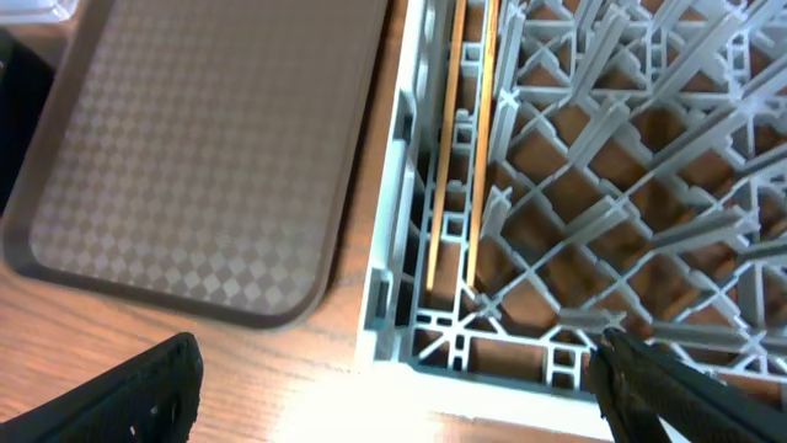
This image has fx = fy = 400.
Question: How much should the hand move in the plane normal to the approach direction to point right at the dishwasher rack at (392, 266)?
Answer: right 1 mm, down 36 mm

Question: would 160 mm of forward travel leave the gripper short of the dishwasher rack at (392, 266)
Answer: nope

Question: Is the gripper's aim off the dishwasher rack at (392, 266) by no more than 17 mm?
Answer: nope

